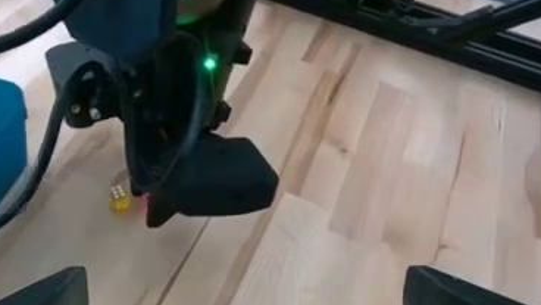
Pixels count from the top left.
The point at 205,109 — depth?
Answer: Depth: 0.289m.
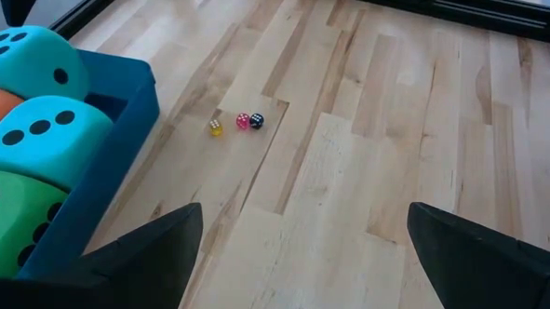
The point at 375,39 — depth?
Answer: Depth: 0.487m.
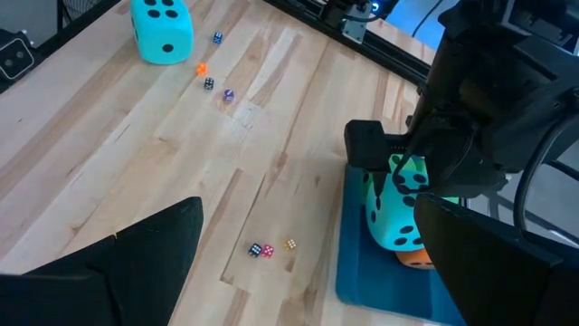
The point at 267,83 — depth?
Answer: Depth: 0.550m.
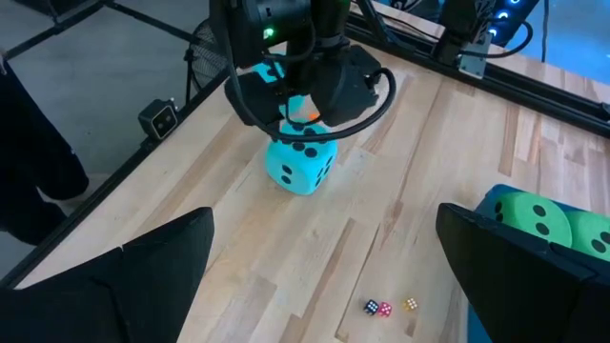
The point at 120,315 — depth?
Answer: Depth: 0.061m.
